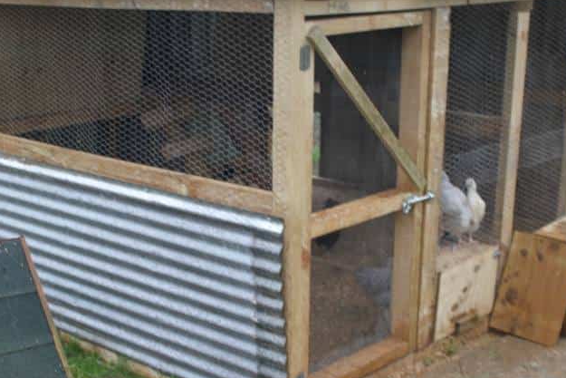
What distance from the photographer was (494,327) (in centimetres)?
578

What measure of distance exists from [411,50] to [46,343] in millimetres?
2393

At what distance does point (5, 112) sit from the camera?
6.05 metres

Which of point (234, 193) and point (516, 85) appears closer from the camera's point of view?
point (234, 193)

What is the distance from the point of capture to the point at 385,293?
5758mm

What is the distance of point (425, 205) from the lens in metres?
5.04

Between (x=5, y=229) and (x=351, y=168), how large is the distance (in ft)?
9.54

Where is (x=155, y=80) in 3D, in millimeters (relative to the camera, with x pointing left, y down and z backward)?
(874, -745, -6252)

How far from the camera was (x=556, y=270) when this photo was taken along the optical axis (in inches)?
222

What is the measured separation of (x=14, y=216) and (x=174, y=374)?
154 cm

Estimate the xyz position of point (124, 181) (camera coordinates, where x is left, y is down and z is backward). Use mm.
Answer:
(860, -40, -4971)

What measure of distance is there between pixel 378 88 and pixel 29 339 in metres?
3.81

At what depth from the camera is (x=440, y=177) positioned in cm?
516

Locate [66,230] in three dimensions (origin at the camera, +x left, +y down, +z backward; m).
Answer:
(1.26, 0.24, -5.33)

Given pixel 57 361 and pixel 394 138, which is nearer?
pixel 57 361

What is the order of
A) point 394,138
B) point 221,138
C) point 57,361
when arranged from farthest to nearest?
point 221,138 → point 394,138 → point 57,361

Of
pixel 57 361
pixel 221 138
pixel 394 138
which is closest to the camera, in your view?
pixel 57 361

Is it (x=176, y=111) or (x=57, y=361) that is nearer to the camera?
(x=57, y=361)

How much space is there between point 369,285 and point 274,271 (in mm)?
1733

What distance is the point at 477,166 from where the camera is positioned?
5822mm

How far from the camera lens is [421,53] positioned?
483 centimetres

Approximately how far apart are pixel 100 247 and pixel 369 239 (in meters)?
2.15

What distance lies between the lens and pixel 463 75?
6.14 metres
